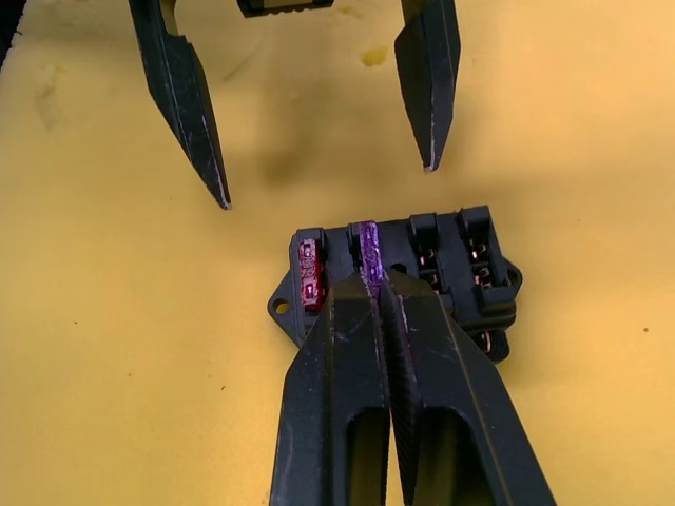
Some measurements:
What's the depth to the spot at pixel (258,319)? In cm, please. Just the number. 14.5
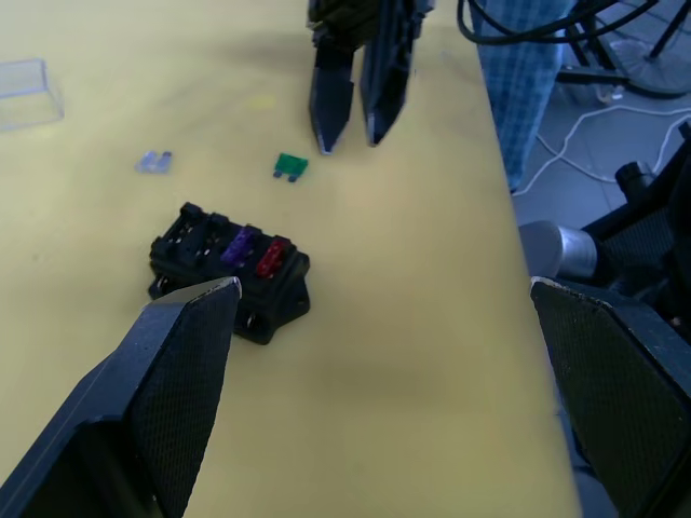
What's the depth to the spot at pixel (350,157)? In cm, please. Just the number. 27.3
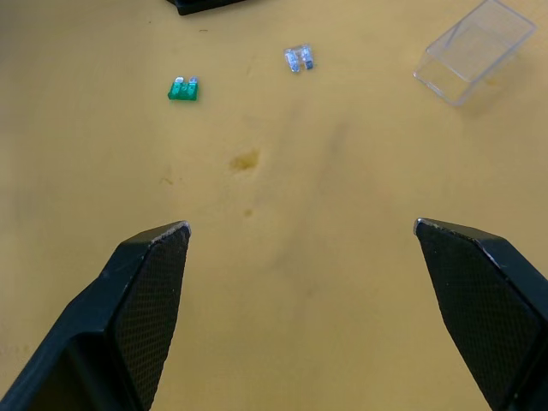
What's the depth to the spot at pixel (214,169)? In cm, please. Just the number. 20.5
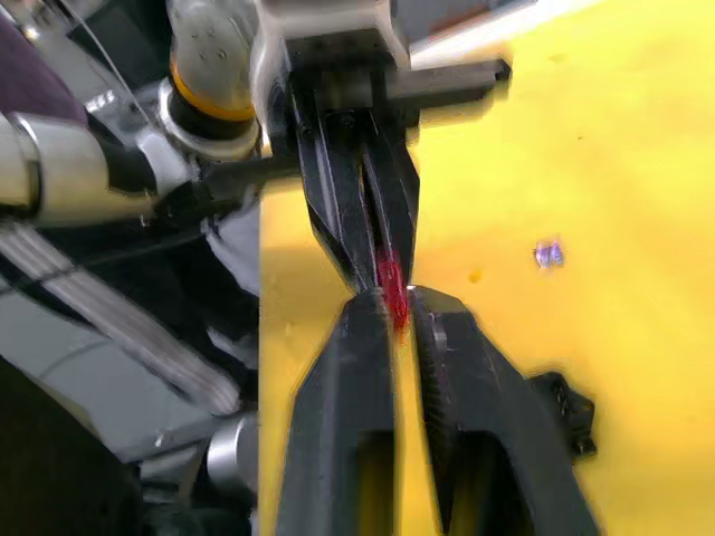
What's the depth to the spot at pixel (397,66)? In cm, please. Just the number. 15.4
